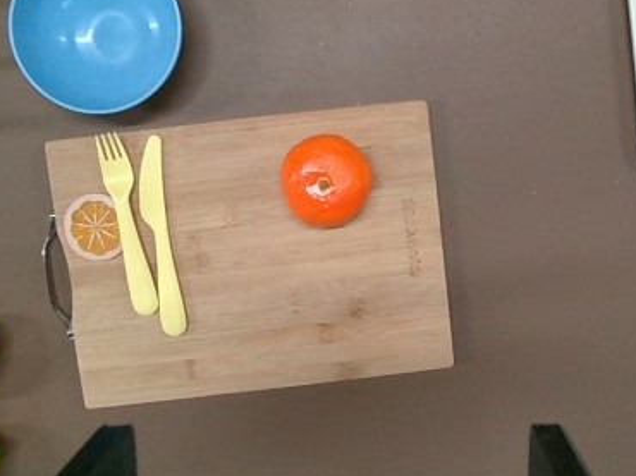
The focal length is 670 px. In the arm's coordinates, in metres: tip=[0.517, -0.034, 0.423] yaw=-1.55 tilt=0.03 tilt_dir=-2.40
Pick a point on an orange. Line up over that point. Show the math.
Orange: pixel (327, 176)
Where the gripper would land: (355, 215)
Offset right in the image ≈ -0.021 m
Offset up in the image ≈ 0.032 m
Image right, in the arm's axes = (cos(yaw), sin(yaw)) = (cos(-1.55), sin(-1.55)) = (0.021, -1.000)
Image up, in the arm's axes = (-sin(yaw), cos(yaw)) = (1.000, 0.021)
Move = offset right × image right + offset up × image up = -0.021 × (0.021, -1.000) + 0.032 × (1.000, 0.021) = (0.032, 0.022) m
Target = tip + move = (0.517, -0.034) + (0.032, 0.022) = (0.549, -0.012) m
Length of the move = √(0.032² + 0.022²) = 0.039 m
Lined up to begin with (within 0.02 m)? 0.039 ≥ 0.02, so no
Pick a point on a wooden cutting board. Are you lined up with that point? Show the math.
Wooden cutting board: pixel (293, 301)
Where the gripper would land: (355, 215)
Offset right in the image ≈ -0.057 m
Offset up in the image ≈ -0.082 m
Image right, in the arm's axes = (cos(yaw), sin(yaw)) = (cos(-1.55), sin(-1.55)) = (0.021, -1.000)
Image up, in the arm's axes = (-sin(yaw), cos(yaw)) = (1.000, 0.021)
Move = offset right × image right + offset up × image up = -0.057 × (0.021, -1.000) + (-0.082) × (1.000, 0.021) = (-0.083, 0.055) m
Target = tip + move = (0.517, -0.034) + (-0.083, 0.055) = (0.434, 0.021) m
Length of the move = √((-0.083)² + 0.055²) = 0.100 m
Lined up (within 0.02 m)? 0.100 ≥ 0.02, so no
